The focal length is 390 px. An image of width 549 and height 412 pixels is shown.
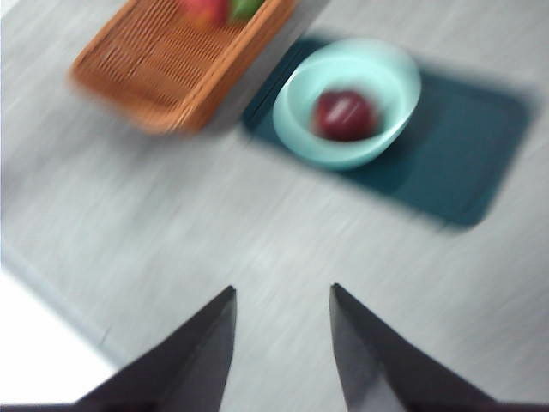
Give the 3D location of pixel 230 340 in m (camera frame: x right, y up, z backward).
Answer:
(-0.015, -0.039, -0.110)

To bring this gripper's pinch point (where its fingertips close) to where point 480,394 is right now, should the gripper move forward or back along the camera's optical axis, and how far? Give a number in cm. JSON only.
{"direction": "back", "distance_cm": 5.5}

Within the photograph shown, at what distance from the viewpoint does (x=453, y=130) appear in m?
0.369

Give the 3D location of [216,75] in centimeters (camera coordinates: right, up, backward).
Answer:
(-6.6, 13.2, -39.6)

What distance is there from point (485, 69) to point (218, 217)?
0.309 metres

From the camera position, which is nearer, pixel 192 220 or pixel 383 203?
pixel 383 203

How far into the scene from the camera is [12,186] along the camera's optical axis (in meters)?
0.490

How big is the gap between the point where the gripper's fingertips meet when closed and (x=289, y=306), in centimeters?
22.8

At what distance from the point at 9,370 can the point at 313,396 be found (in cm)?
30.8

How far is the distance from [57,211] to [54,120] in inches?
5.72

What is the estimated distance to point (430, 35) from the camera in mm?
425

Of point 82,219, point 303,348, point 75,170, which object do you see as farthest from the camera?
point 75,170

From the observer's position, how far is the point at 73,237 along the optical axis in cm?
43.4

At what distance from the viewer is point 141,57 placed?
1.674 ft

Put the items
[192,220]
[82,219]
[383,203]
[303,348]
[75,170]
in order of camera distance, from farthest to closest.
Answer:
[75,170], [82,219], [192,220], [383,203], [303,348]

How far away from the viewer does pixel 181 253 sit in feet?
1.285

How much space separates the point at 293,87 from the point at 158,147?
183 millimetres

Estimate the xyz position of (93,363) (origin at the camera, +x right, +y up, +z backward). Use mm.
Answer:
(-177, -150, -367)

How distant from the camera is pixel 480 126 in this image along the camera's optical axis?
36.4 centimetres

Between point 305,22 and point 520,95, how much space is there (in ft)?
0.848

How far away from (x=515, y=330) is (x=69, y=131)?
53.5 cm

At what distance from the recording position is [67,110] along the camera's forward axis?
524mm

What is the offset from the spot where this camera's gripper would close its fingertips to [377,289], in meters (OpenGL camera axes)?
(0.081, -0.043, -0.207)

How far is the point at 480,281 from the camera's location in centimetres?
31.3

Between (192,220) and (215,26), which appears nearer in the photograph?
(192,220)

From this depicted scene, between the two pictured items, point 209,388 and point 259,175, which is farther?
point 259,175

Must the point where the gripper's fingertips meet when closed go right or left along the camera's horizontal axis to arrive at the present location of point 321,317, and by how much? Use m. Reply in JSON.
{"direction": "right", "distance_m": 0.033}
